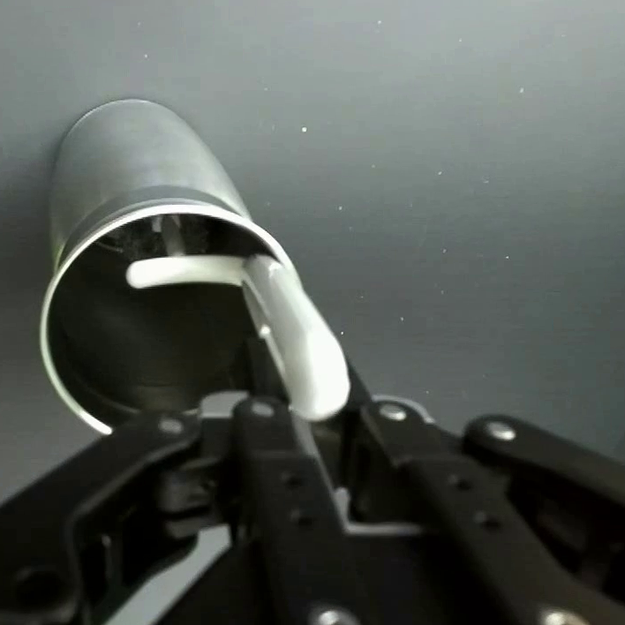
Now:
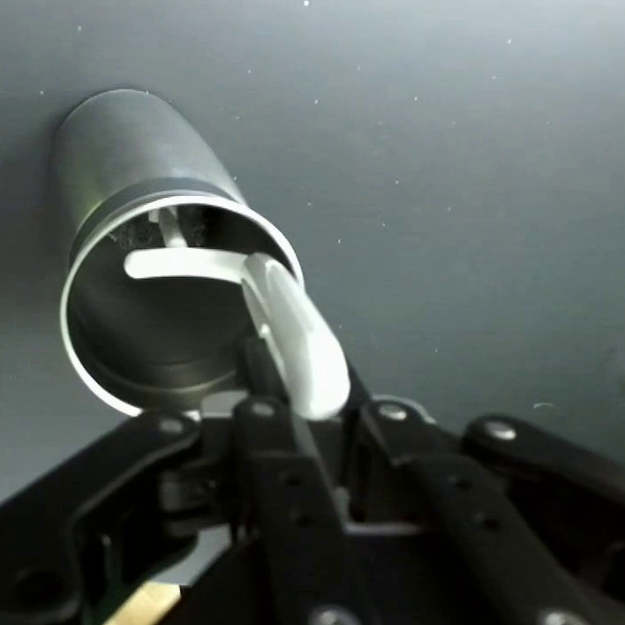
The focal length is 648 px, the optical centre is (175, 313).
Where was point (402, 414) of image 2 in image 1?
on the gripper
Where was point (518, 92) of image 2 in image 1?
[546, 131]
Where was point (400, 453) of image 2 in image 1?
on the gripper
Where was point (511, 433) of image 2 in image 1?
on the gripper
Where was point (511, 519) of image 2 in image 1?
on the gripper
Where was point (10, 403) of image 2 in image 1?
hidden
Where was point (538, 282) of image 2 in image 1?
out of view
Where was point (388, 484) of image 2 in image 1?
on the gripper
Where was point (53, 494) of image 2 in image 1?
on the gripper
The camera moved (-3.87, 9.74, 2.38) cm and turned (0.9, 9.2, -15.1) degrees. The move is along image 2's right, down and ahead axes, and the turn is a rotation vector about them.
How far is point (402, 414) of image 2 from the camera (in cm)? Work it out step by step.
Match in image 1: it moves with the camera, so can't triangulate
Depth ≈ 12.8 cm
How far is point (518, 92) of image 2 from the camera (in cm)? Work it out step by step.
Match in image 1: (546, 131)
Lens distortion: small
Without the rotation = (546, 131) rotated by (-0.9, -9.2, 15.1) degrees = (448, 237)
Disparity in y = 237 − 92 = 145 px
Pixels from centre = 237 − 313 = -76 px
Depth = (focal length × move down − pixels from centre × move ahead) ÷ disparity = (648 × 9.74 − (-76) × 2.38) ÷ 145 = (6311.52 − (-180.88)) ÷ 145 = 6492.4 ÷ 145 = 44.8 cm
